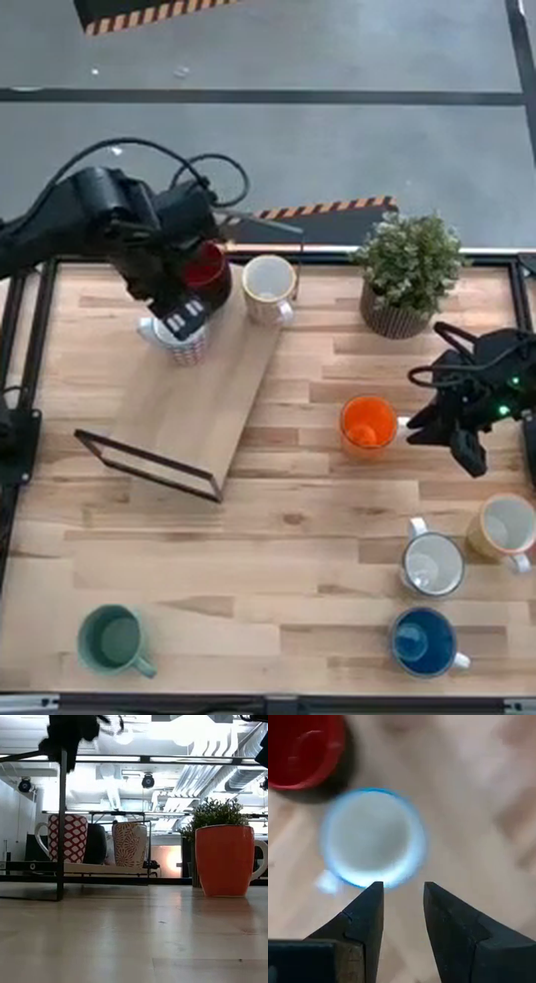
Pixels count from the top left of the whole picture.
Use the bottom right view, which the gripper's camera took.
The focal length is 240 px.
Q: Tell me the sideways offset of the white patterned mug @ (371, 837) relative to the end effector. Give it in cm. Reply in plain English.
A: About 2.1 centimeters left, I think.
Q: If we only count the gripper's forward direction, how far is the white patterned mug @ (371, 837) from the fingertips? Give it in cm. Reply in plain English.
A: 9.4 centimeters forward.
